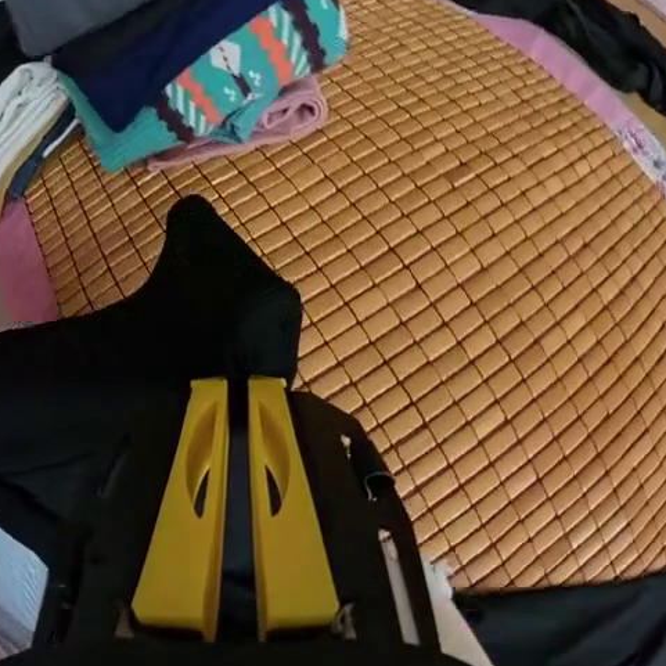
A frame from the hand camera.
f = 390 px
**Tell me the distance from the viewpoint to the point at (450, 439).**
Relative to the camera, the point at (450, 439) sits at a depth of 31.2 centimeters.

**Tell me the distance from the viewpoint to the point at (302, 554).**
Relative to the camera, the point at (302, 554) sits at a depth of 6.4 centimeters.

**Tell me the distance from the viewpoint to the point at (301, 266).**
Relative to the camera, the point at (301, 266) sits at a depth of 35.1 centimeters.

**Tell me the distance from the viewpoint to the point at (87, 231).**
Relative to the camera, the point at (87, 231) sits at a depth of 37.3 centimeters.

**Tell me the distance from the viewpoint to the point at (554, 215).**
Relative to the camera, the point at (554, 215) sits at a depth of 38.1 centimeters.

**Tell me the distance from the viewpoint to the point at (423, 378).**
Relative to the camera, the point at (423, 378) sits at a depth of 32.4 centimeters.

